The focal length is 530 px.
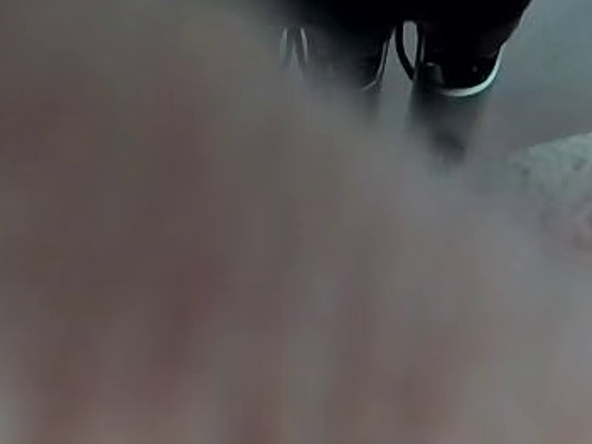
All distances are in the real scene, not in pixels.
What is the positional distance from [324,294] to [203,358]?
0.036 ft

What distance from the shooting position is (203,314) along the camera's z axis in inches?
1.47

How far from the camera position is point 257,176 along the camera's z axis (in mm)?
40

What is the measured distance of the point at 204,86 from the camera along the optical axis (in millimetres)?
35

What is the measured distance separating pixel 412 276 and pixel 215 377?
0.02m

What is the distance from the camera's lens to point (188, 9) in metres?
0.04

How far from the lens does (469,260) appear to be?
4.8 cm

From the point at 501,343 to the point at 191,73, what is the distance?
33mm

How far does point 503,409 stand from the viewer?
0.04 metres

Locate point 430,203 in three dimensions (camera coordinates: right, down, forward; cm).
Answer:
(1.2, -0.2, 4.9)

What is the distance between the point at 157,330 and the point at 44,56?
2.0 centimetres

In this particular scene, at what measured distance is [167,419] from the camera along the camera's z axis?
0.115ft

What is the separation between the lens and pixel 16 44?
0.129 feet

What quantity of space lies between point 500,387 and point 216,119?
0.03 metres

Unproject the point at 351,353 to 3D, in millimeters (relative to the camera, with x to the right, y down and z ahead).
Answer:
(4, 10, 40)

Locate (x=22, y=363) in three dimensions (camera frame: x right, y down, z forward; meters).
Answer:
(-0.018, 0.009, 0.034)

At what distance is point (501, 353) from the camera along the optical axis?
0.150 feet
